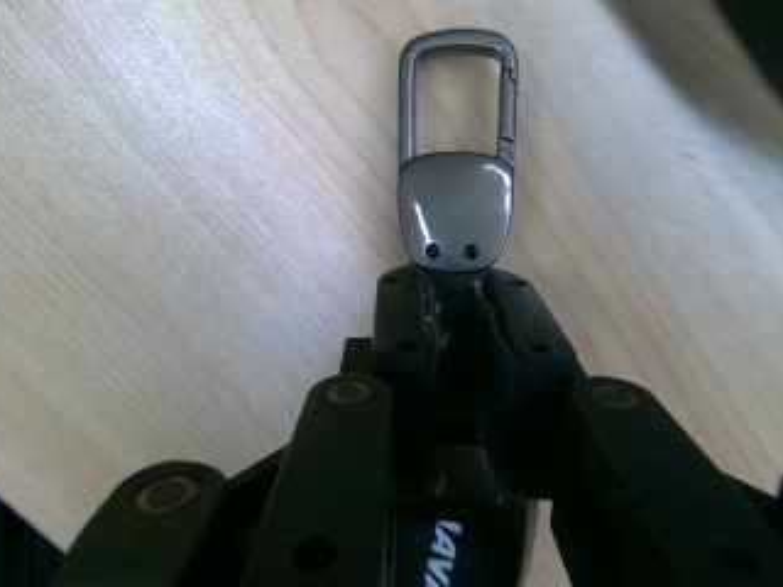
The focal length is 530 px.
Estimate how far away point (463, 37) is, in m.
0.098
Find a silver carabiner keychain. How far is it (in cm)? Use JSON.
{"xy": [453, 184], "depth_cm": 8.6}
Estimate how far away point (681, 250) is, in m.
0.111
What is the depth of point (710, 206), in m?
0.109
